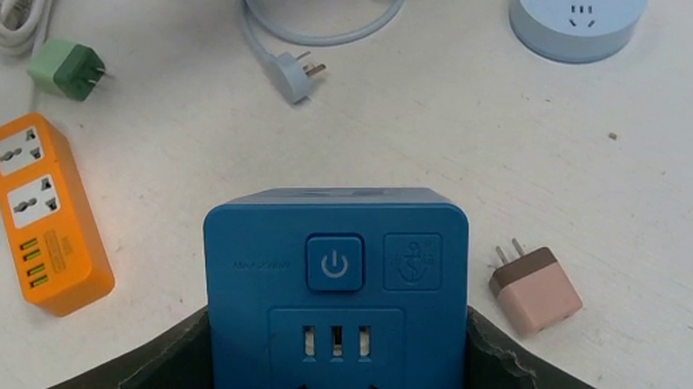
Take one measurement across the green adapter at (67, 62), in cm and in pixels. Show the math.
Physical size: about 4.6 cm
Edge pixels: (59, 94), (73, 42)
Size in the image = sqrt((73 - 59)^2 + (94 - 42)^2) = 54 px
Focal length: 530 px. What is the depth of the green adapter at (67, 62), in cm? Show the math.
Distance from the camera = focal length * physical size / size in the image = 530 * 4.6 / 54 = 45.1 cm
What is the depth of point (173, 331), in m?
0.119
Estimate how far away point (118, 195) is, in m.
0.410
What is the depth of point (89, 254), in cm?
35.9
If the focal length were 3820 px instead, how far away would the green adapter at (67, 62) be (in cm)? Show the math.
Distance from the camera = focal length * physical size / size in the image = 3820 * 4.6 / 54 = 325.4 cm
